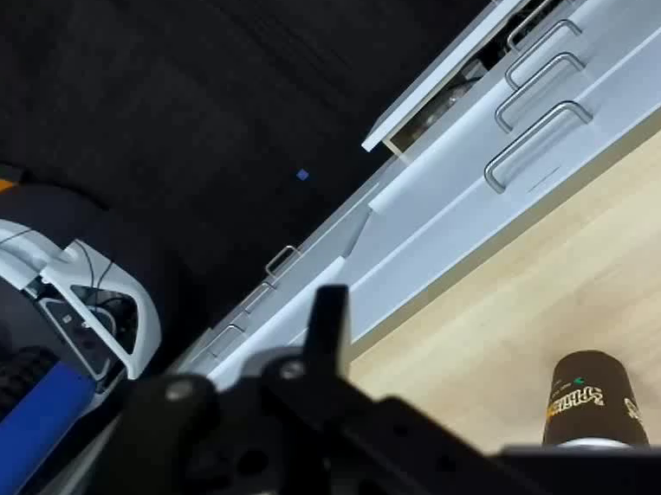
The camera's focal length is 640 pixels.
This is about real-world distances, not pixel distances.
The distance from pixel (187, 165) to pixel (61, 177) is 0.4 m.
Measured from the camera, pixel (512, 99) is 0.7 m away.
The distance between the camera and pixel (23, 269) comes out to 1.5 m.
